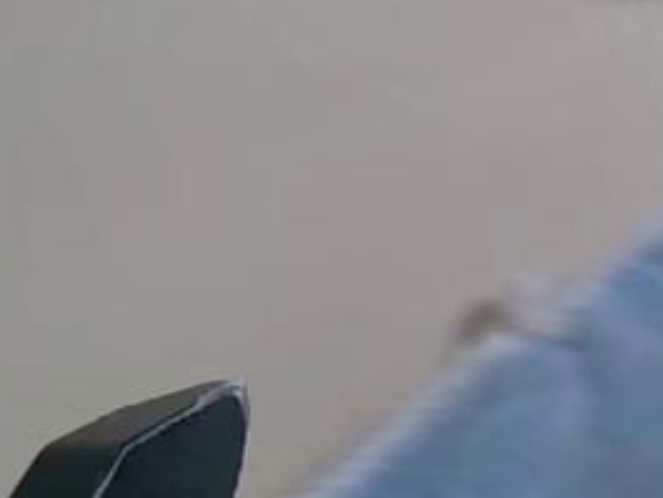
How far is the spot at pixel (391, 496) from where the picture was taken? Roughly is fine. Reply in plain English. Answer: 21 cm.
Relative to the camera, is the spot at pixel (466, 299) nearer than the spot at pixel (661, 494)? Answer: No.
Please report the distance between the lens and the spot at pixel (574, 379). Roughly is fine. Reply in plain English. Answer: I'd estimate 25 cm.
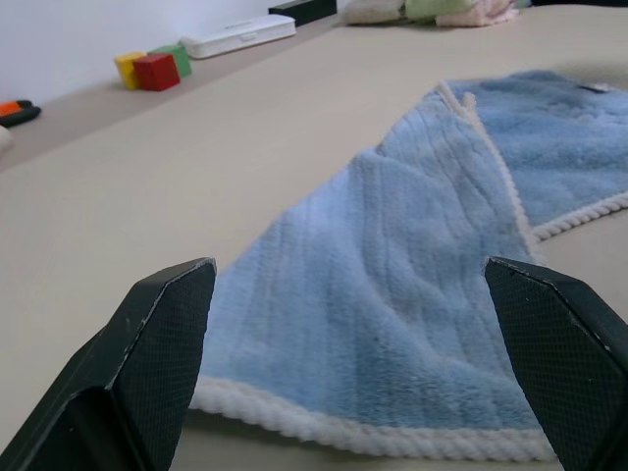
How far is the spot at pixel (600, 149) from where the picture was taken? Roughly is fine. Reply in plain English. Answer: 25 cm.
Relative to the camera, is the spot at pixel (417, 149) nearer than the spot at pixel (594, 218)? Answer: No.
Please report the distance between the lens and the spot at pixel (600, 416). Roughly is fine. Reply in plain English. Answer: I'd estimate 6 cm.
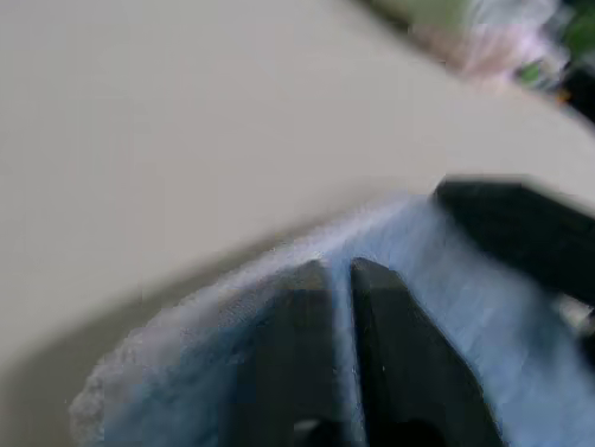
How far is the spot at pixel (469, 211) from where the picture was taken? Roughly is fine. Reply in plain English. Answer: 16 cm.
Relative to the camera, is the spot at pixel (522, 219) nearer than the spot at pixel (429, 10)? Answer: Yes.
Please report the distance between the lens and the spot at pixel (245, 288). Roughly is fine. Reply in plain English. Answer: I'd estimate 11 cm.
